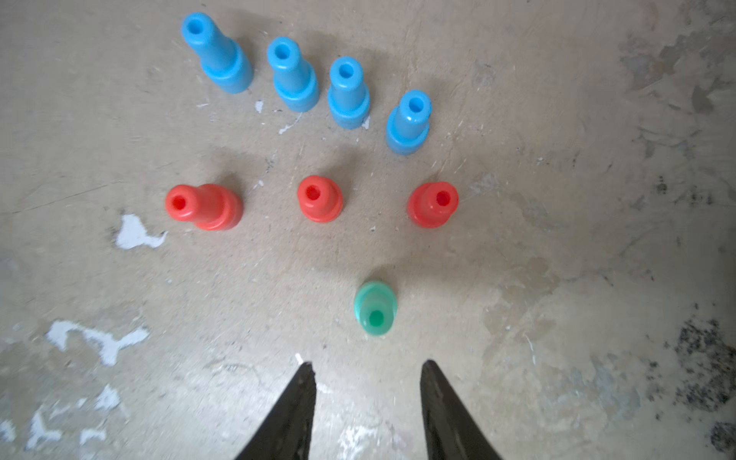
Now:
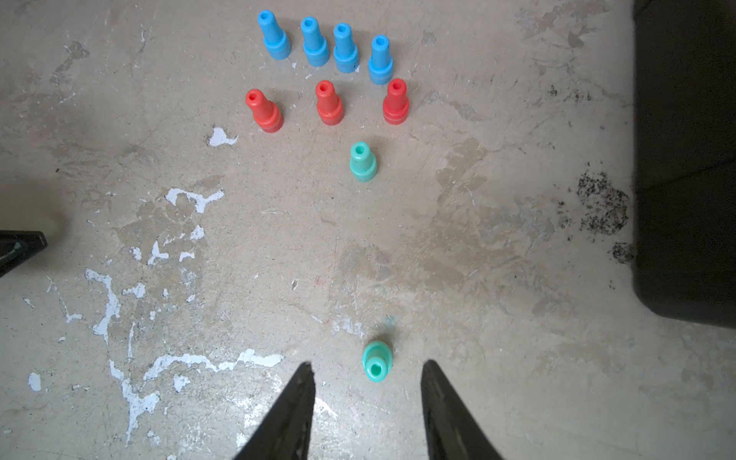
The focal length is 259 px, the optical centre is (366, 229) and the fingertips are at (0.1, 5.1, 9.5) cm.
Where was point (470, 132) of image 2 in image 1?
[537, 246]
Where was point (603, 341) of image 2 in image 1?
out of view
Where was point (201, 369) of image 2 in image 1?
out of view
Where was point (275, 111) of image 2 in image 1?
[227, 205]
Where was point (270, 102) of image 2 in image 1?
[216, 190]
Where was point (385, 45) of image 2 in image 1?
[423, 113]
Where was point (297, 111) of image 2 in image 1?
[266, 193]
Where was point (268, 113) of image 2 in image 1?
[215, 213]
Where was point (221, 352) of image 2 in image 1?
out of view
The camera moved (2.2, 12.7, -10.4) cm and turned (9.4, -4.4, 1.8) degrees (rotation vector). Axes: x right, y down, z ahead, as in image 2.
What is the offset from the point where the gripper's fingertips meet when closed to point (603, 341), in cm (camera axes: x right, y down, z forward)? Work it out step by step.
In image 1: out of view, so can't triangulate
Depth by eye ≈ 22.1 cm
Right of the camera ≈ 20.3 cm
Down from the camera ≈ 9.0 cm
From the fingertips = (right, down, depth) − fingertips = (20.3, 9.0, 22.1) − (0.1, 5.1, 9.5) = (20.2, 3.9, 12.6) cm
Between the fingers? no
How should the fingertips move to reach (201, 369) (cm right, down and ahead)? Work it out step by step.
In image 1: out of view, so can't triangulate
Depth by eye ≈ 23.5 cm
Right of the camera ≈ -15.0 cm
Down from the camera ≈ 11.9 cm
From the fingertips = (right, down, depth) − fingertips = (-15.0, 11.9, 23.5) − (0.1, 5.1, 9.5) = (-15.1, 6.8, 14.0) cm
Between the fingers? no
